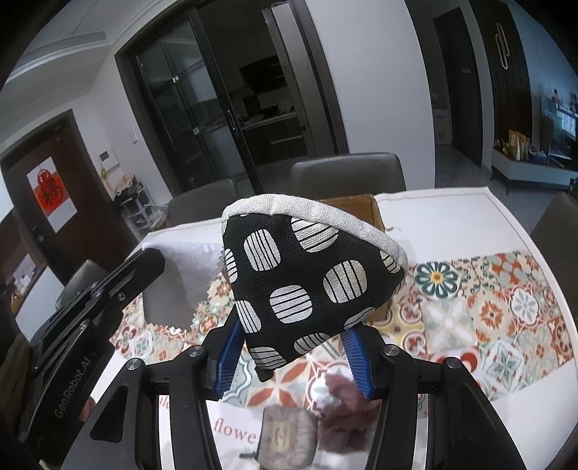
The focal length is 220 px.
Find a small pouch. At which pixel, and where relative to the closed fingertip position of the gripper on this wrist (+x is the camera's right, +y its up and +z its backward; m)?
[289,438], offset (-0.005, -0.205, -0.080)

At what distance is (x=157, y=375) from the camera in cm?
6.3

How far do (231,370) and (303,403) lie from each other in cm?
25.4

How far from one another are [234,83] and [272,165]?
157.5 cm

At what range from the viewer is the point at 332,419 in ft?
0.745

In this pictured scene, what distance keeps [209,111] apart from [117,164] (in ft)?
3.984

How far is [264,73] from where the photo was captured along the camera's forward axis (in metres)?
2.637

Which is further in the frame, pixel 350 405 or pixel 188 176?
pixel 188 176

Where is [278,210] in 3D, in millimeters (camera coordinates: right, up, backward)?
(-5, 15, -85)

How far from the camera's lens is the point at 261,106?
316.6 centimetres

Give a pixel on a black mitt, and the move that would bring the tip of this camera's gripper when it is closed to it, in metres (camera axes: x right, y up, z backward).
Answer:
(307,282), offset (0.005, 0.023, 0.042)

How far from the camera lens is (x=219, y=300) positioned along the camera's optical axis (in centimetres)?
47.4

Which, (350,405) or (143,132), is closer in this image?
(350,405)

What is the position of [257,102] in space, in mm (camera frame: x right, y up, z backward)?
(-588, 2458, -3129)

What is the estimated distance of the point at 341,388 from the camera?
264mm

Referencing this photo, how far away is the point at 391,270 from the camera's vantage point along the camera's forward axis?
0.084 metres

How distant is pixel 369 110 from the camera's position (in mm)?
1089

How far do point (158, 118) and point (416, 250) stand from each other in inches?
80.73

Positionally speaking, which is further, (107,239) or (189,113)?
(107,239)
